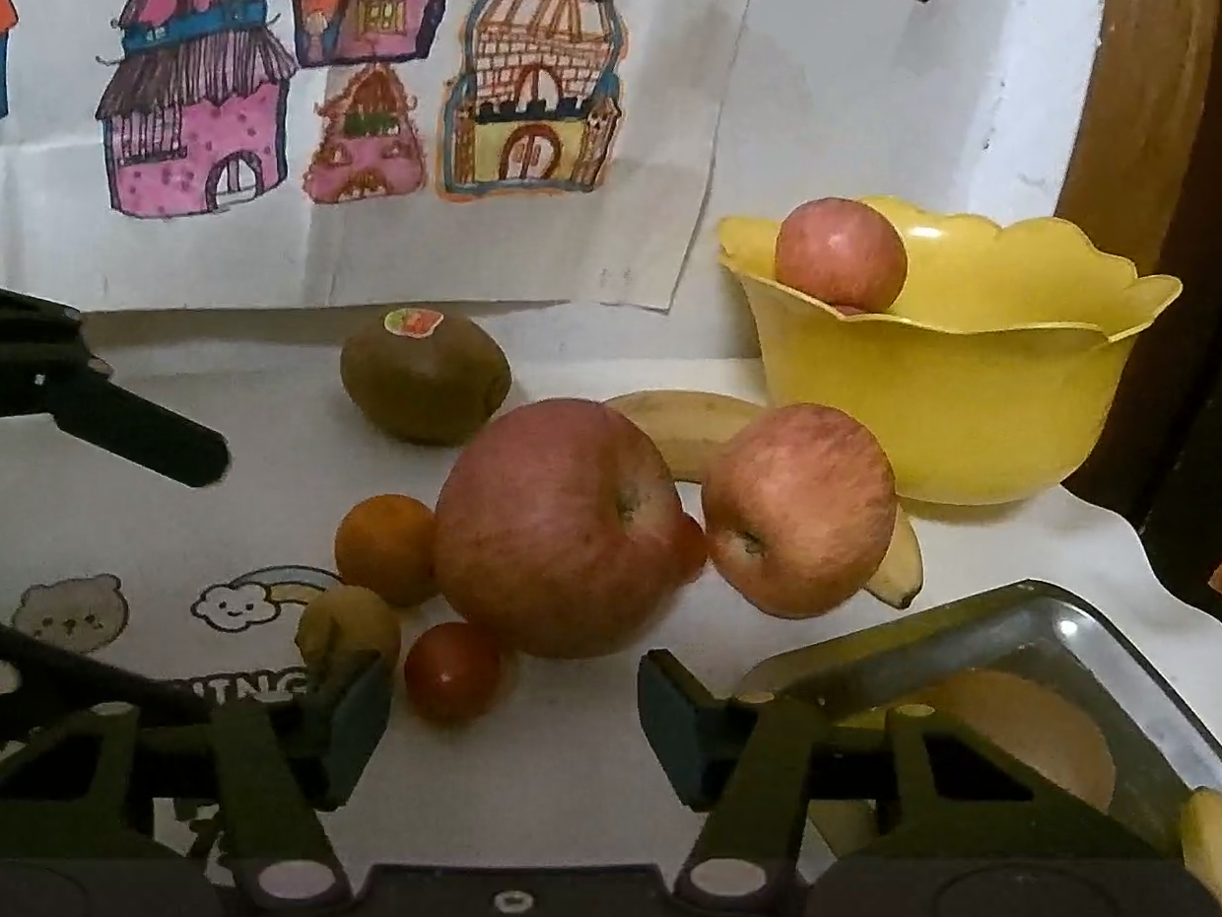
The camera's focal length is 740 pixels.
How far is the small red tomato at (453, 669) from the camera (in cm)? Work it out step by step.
True size ≈ 2.6 cm
Opposite edges: (453, 622), (453, 723)
Apparent size = 723 − 622 = 101 px
Distance from the camera = focal length × true size ÷ apparent size = 740 × 2.6 ÷ 101 = 19.0 cm
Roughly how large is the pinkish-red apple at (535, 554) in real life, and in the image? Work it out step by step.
True size ≈ 6.8 cm
Opposite edges: (470, 620), (651, 440)
Apparent size = √((651 − 470)² + (620 − 440)²) = 255 px
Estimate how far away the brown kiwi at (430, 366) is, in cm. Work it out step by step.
True size ≈ 5.3 cm
Opposite edges: (374, 423), (474, 323)
Apparent size = √((474 − 374)² + (423 − 323)²) = 141 px
Distance from the camera = focal length × true size ÷ apparent size = 740 × 5.3 ÷ 141 = 27.8 cm
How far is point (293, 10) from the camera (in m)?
0.225
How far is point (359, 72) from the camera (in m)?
0.247
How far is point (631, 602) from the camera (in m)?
0.185
